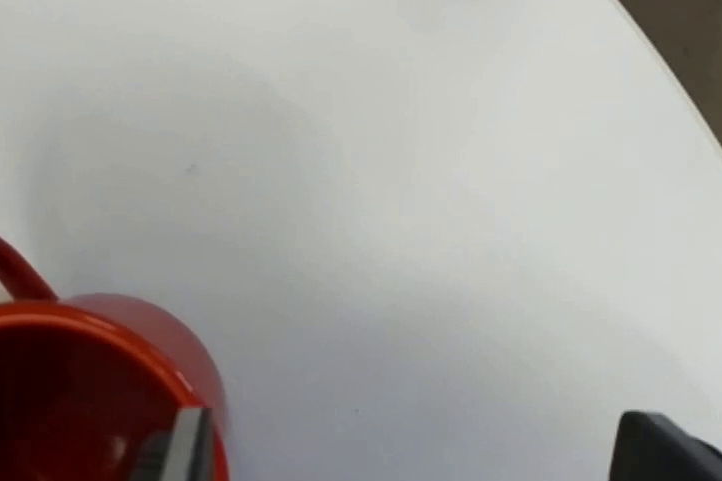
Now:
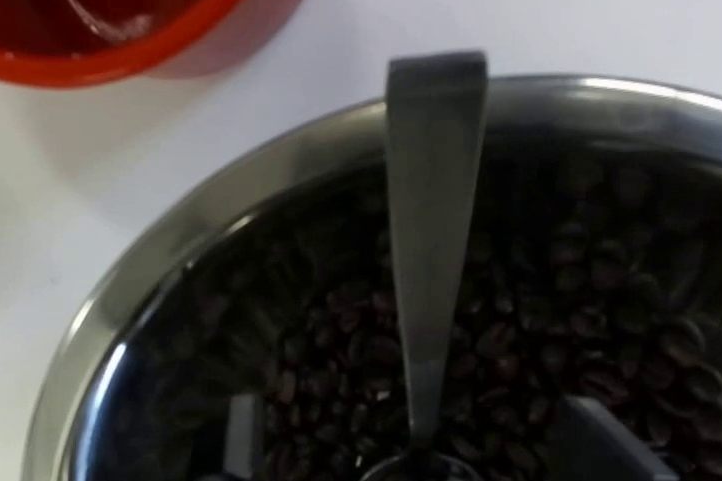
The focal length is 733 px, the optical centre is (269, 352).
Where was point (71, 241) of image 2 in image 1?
out of view
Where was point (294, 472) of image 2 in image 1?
out of view
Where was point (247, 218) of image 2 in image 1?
out of view
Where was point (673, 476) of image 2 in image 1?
on the gripper
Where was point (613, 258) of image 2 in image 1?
out of view
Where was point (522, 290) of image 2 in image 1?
out of view
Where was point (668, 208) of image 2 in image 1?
out of view
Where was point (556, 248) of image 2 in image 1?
out of view
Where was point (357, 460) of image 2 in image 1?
out of view
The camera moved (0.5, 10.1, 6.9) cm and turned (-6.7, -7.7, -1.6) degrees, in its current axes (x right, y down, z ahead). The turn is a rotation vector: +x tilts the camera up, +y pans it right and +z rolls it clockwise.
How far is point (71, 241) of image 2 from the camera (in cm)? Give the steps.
Same point in image 1: out of view, so can't triangulate
Depth ≈ 22.3 cm
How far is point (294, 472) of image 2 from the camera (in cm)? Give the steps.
Same point in image 1: out of view, so can't triangulate
Depth ≈ 20.5 cm
